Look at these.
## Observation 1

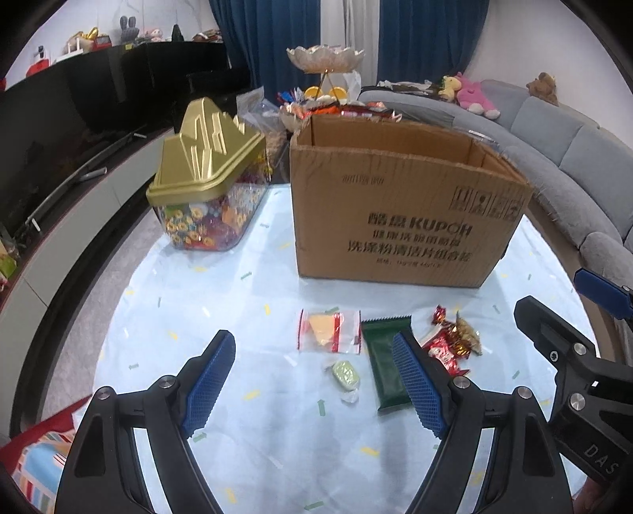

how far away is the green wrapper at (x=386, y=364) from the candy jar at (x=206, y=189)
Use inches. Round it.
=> 10
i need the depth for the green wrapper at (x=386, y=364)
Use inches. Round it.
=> 8
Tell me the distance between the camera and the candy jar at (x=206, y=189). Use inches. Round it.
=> 10
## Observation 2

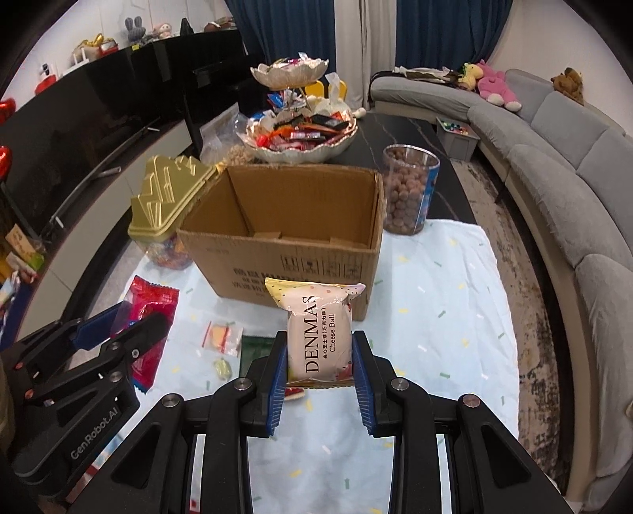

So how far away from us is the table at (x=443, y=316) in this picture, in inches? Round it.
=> 13
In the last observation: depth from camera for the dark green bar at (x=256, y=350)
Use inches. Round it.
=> 12
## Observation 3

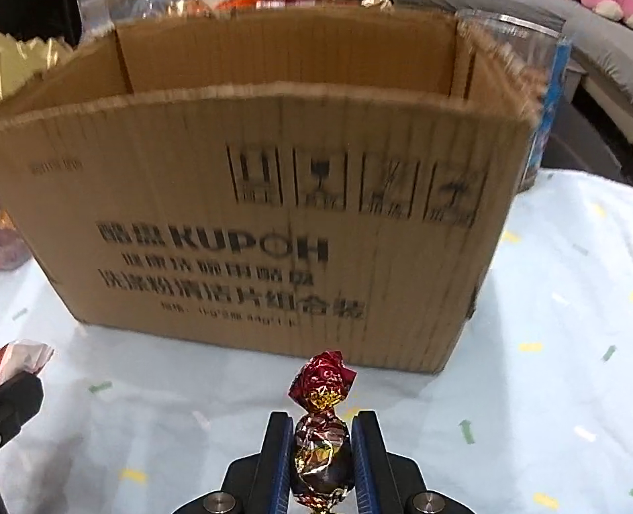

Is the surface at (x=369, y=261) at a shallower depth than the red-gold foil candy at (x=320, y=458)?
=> Nope.
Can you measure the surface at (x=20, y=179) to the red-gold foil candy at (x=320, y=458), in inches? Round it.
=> 7
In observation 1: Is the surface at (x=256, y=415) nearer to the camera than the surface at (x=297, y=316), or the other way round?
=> surface at (x=256, y=415)
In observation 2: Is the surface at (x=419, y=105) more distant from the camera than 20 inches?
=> Yep.
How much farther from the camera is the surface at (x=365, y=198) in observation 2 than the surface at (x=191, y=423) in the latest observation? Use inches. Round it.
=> 5
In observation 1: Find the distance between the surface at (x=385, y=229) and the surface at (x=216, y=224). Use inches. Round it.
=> 8
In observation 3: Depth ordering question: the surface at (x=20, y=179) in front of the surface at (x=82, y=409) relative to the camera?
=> Yep.
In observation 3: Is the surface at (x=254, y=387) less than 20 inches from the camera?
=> Yep.
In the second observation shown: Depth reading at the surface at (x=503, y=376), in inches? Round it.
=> 10
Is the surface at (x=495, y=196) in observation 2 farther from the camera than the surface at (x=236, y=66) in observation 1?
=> Nope.
